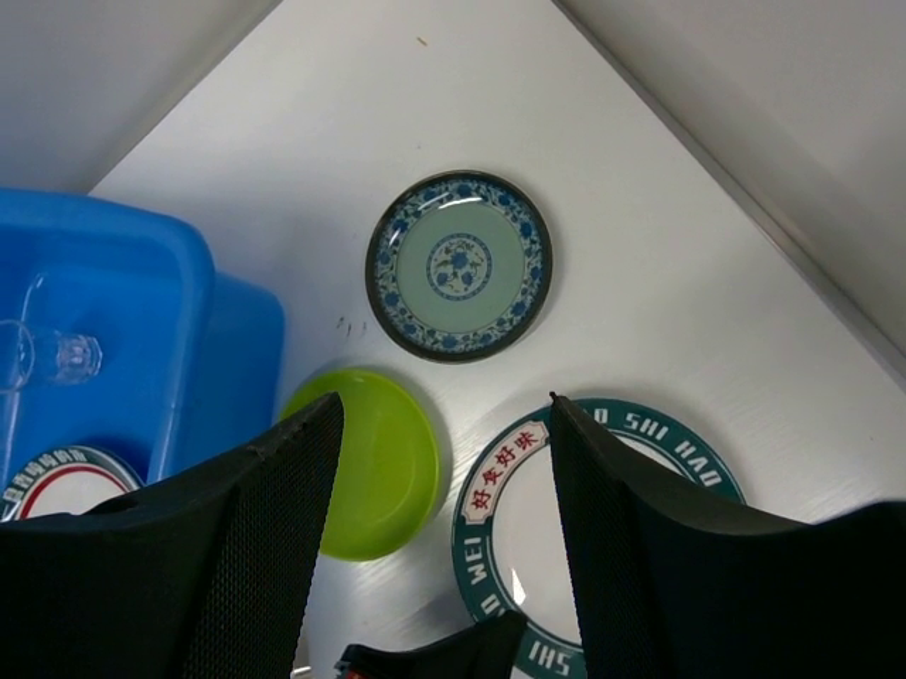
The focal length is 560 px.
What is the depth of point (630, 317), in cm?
40.2
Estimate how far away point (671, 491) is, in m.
0.083
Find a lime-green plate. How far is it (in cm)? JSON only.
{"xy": [388, 473], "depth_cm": 44.1}
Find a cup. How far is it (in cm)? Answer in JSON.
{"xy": [36, 354], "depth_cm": 51.5}
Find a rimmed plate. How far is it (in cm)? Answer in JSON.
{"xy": [460, 265], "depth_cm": 43.8}
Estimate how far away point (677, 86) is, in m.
0.404
